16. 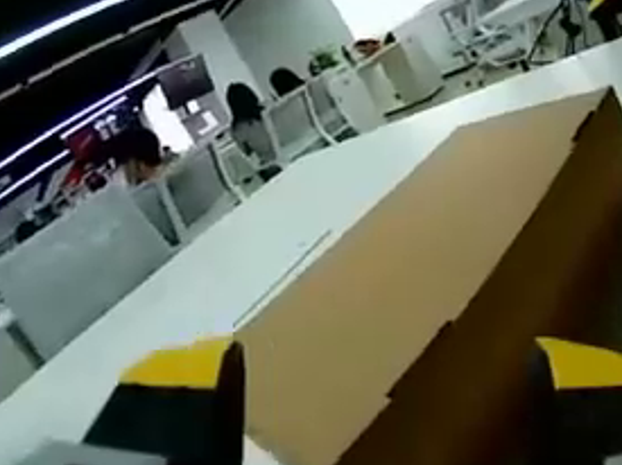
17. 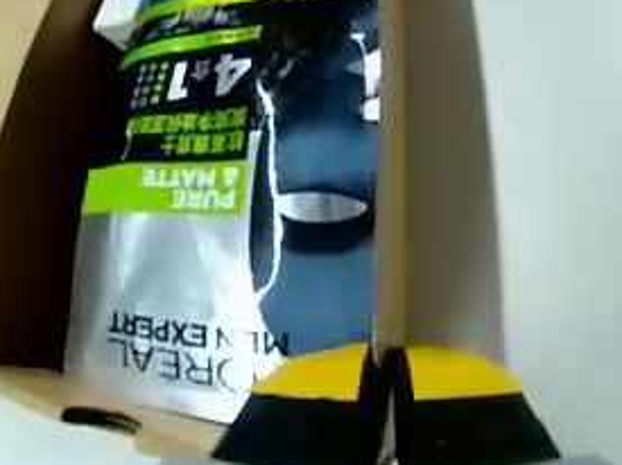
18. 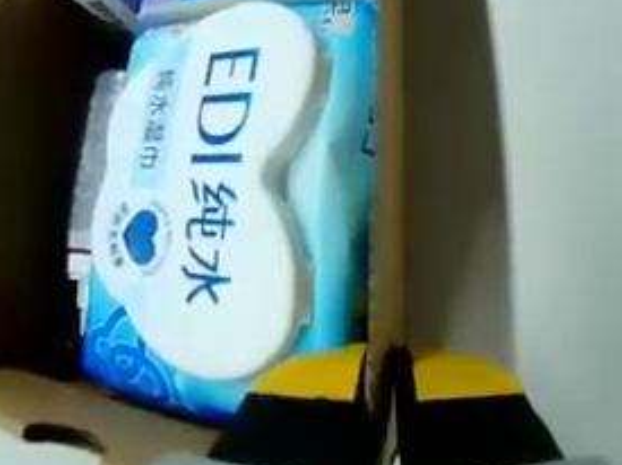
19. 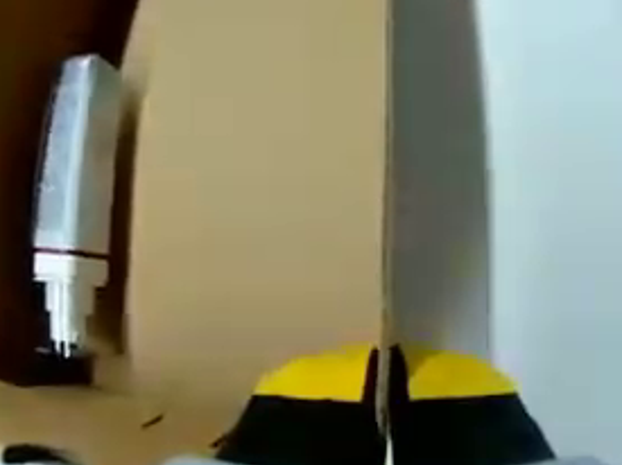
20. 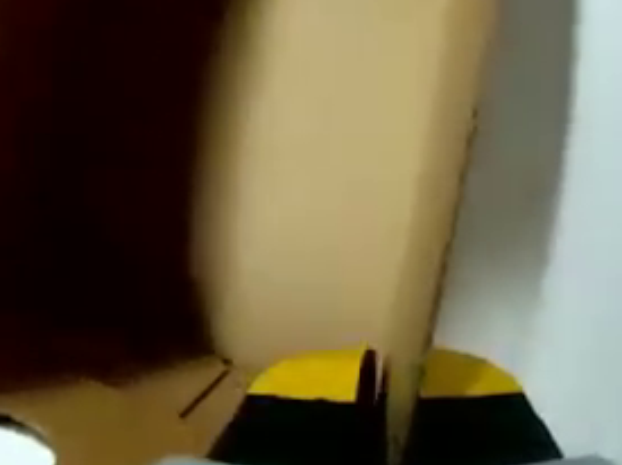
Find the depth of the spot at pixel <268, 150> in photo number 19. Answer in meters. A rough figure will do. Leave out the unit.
0.2
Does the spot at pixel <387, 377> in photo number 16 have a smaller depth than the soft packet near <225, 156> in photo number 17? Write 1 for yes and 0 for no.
0
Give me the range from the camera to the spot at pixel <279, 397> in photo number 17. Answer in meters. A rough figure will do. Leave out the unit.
0.1
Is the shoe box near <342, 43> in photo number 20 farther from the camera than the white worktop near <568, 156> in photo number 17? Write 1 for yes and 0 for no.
0
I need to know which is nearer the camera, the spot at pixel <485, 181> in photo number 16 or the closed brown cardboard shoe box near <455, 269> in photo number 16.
closed brown cardboard shoe box near <455, 269> in photo number 16
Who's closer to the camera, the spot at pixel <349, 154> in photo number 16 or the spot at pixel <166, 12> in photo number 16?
spot at pixel <349, 154> in photo number 16
